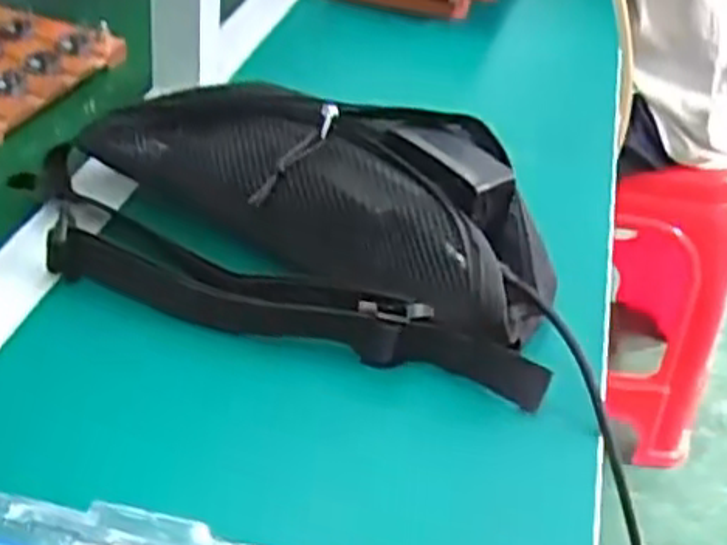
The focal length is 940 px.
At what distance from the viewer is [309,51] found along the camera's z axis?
0.965m

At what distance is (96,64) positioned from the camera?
70.9 cm

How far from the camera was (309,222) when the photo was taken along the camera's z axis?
20.08 inches

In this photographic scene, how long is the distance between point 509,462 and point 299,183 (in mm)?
183

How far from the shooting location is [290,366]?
48.2cm

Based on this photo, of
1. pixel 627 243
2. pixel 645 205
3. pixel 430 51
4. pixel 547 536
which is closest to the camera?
pixel 547 536

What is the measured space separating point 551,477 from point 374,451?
88 millimetres

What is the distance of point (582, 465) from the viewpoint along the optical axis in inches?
17.99

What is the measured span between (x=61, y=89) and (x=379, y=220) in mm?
302

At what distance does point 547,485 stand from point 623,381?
0.871 meters

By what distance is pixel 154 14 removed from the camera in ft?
2.098

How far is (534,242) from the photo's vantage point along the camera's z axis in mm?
511

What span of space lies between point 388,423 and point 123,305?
15.4cm

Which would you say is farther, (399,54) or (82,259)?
(399,54)

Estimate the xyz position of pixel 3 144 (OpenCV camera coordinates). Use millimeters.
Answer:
(-245, -87, 642)

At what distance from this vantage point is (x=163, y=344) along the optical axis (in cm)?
49.5

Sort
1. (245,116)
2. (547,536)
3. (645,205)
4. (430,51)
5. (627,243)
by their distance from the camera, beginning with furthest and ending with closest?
(627,243) → (645,205) → (430,51) → (245,116) → (547,536)

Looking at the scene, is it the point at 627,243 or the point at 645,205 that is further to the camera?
the point at 627,243

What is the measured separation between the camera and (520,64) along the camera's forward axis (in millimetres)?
985

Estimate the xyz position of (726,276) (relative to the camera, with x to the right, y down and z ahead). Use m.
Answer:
(0.488, 0.005, 1.261)

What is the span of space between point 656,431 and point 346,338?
3.215ft

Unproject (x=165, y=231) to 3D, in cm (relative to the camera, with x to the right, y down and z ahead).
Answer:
(-11.0, -2.3, 52.1)

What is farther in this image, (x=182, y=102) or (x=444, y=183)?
(x=182, y=102)
